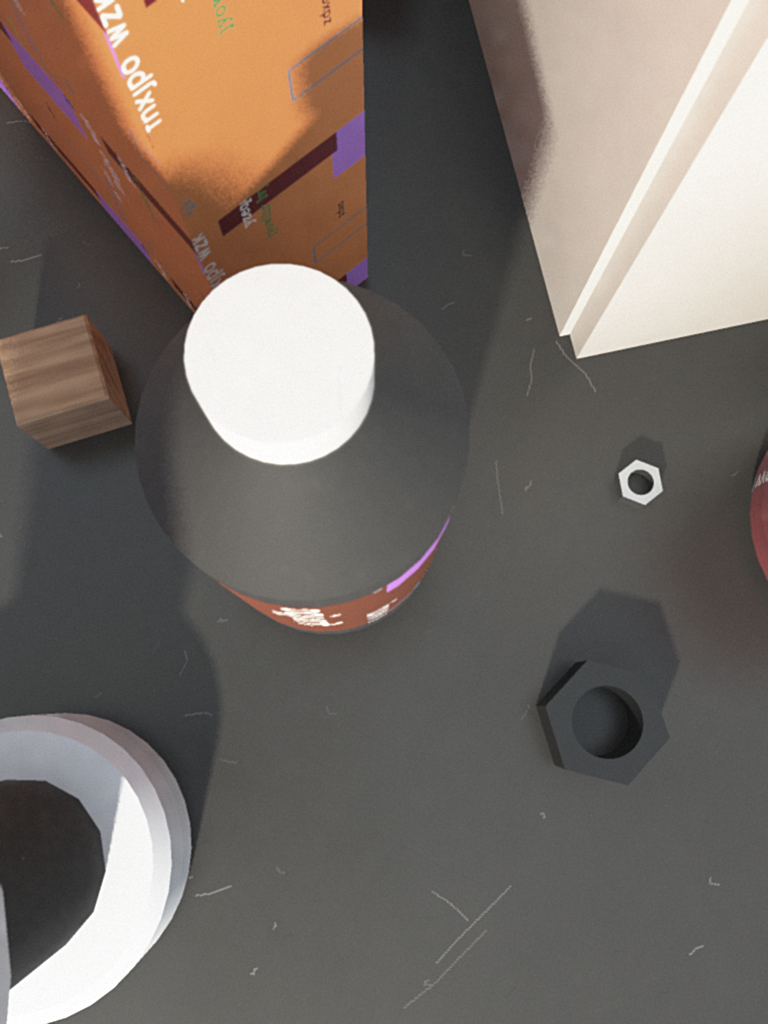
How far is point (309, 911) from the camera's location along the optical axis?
10.80 inches

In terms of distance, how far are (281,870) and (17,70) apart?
0.244m

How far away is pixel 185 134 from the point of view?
18.3cm

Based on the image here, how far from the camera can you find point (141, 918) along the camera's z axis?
0.241 metres

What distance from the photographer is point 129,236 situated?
1.025 feet

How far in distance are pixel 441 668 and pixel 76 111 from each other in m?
0.185

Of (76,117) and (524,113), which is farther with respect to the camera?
(524,113)

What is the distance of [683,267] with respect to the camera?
0.822ft

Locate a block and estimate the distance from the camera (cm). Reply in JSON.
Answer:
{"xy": [63, 382], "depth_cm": 27.6}

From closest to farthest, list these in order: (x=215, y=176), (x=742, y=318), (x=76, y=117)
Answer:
(x=215, y=176), (x=76, y=117), (x=742, y=318)

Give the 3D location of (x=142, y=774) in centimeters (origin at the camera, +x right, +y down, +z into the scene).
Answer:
(-6.6, 7.1, 25.1)

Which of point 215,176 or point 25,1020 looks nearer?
point 215,176

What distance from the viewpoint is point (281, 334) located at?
0.482ft

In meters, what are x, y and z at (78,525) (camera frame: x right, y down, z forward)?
(-0.098, 0.004, 0.296)

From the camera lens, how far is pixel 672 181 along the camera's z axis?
8.13 inches

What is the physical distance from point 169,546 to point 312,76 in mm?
152

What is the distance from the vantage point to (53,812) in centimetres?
22.5

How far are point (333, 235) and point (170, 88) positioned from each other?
10.1 cm
